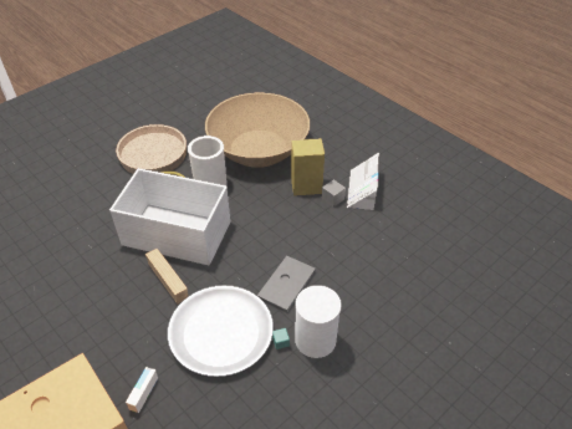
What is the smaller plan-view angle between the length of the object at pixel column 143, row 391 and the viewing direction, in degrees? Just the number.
20

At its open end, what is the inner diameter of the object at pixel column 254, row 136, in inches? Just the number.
6.9

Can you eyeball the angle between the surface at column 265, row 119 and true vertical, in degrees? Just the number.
41

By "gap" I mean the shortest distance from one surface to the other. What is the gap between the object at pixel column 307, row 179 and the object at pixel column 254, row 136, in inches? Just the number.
0.5

